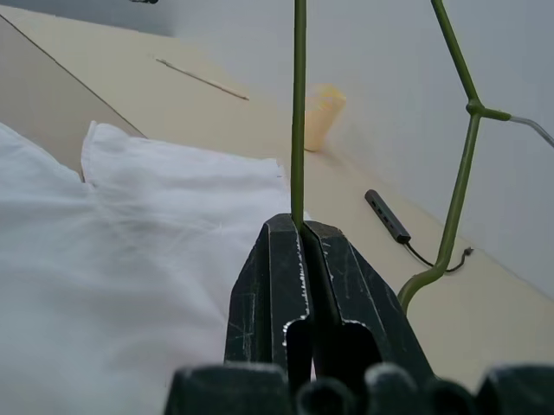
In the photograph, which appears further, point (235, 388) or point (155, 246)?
point (155, 246)

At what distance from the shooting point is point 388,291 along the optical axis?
6.5 cm

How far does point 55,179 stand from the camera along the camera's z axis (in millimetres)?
299

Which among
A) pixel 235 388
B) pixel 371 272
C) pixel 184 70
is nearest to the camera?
pixel 235 388

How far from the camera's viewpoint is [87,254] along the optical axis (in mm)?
259

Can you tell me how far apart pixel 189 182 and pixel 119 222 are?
0.10m

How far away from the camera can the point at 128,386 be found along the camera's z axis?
198 mm

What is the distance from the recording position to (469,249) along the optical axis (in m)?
0.58

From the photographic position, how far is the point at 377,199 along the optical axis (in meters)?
0.55

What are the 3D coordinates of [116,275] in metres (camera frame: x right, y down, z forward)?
(-0.116, 0.052, 0.256)

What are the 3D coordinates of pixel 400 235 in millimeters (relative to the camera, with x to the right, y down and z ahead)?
(182, 42, 484)

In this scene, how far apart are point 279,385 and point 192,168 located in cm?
38.0

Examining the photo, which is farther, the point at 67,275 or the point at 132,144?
the point at 132,144

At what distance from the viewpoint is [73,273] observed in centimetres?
24.2

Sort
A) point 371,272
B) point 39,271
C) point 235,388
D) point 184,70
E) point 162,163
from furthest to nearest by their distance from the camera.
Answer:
1. point 184,70
2. point 162,163
3. point 39,271
4. point 371,272
5. point 235,388

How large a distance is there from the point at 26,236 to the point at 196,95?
1.404 feet

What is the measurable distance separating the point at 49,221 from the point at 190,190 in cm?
14.2

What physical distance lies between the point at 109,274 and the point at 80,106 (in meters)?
0.27

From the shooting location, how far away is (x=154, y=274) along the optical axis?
0.891ft

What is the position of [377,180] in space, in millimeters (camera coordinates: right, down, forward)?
(206, -50, 667)

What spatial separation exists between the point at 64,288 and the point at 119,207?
0.10 m

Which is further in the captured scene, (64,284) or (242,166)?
(242,166)

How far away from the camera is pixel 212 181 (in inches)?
15.93
